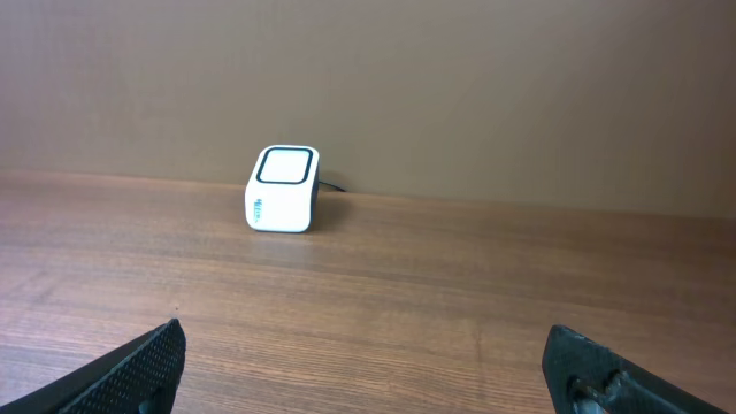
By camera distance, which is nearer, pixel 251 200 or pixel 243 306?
pixel 243 306

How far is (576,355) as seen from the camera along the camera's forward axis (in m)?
0.081

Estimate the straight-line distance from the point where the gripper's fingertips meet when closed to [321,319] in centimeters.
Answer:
28.9

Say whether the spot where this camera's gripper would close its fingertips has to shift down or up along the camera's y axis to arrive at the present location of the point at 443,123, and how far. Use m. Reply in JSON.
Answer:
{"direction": "up", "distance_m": 0.160}

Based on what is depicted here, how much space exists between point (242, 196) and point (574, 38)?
548mm

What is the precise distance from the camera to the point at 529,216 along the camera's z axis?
588 millimetres

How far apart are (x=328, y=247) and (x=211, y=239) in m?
0.159

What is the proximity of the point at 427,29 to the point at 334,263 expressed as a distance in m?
0.345

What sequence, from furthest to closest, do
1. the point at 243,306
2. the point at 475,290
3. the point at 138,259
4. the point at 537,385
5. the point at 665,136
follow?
1. the point at 665,136
2. the point at 138,259
3. the point at 475,290
4. the point at 243,306
5. the point at 537,385

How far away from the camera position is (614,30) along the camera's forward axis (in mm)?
486

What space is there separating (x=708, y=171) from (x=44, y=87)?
107.4cm

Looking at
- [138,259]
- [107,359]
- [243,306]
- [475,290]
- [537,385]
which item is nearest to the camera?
[107,359]

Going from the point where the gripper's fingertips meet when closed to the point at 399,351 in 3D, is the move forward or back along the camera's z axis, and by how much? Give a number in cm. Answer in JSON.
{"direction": "forward", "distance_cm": 24.1}

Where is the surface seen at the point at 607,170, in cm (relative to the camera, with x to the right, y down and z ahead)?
(37.5, -5.4, 57.1)

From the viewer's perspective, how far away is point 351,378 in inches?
12.10

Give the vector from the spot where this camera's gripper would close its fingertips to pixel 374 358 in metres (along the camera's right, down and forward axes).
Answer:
(0.009, 0.100, 0.233)

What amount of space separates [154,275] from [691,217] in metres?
0.786

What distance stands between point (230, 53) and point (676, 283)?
2.208ft

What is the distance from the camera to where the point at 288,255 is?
1.543 ft

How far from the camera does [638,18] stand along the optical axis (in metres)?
0.475

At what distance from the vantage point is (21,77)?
0.627m

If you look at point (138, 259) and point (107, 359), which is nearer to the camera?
point (107, 359)

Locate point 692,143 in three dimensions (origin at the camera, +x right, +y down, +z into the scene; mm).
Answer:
(477, -91, 537)

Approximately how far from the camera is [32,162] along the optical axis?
69.7cm

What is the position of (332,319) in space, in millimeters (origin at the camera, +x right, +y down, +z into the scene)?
(-31, 113, 370)

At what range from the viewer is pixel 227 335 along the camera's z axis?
347 mm
